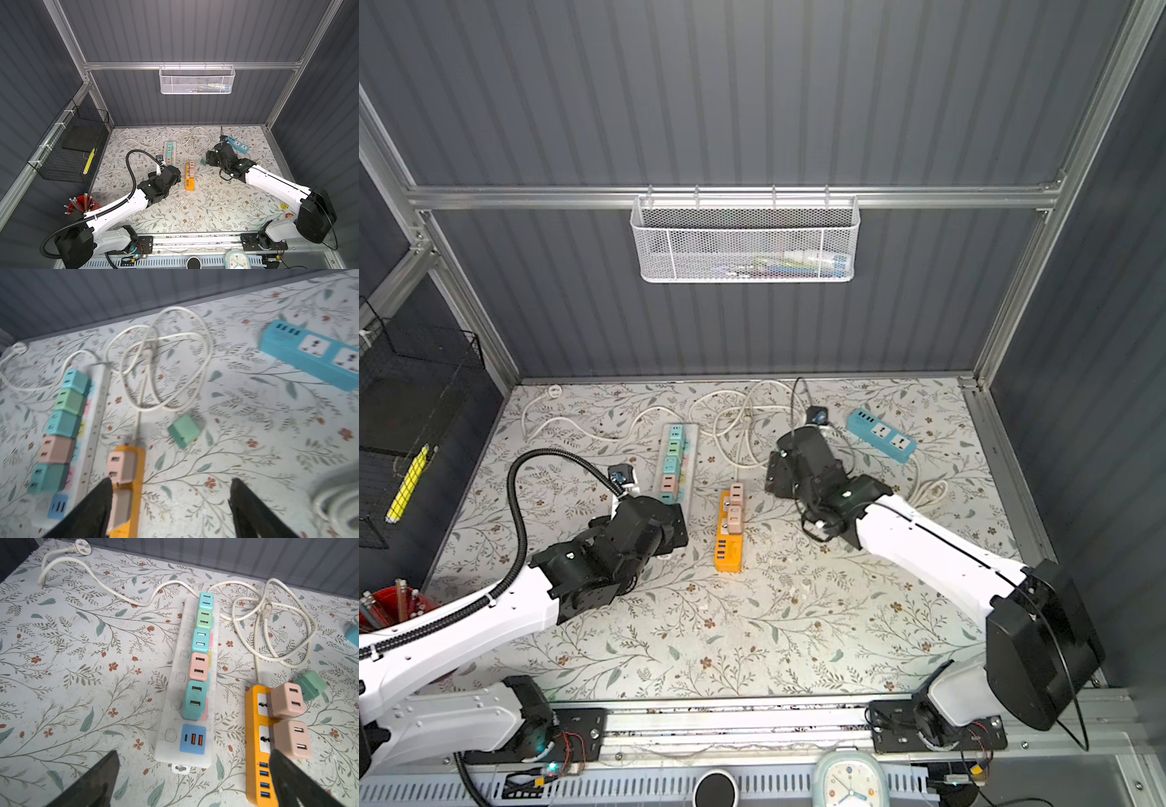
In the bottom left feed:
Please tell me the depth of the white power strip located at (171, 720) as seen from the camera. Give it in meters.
The depth is 0.218 m.
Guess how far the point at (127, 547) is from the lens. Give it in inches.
The depth is 18.5 in.
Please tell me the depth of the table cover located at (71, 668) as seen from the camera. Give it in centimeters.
It's roughly 28.1 cm from the lens.
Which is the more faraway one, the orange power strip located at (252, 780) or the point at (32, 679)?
I think the point at (32, 679).
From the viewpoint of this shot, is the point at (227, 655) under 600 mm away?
Yes.
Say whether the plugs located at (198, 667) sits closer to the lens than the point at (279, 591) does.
Yes.
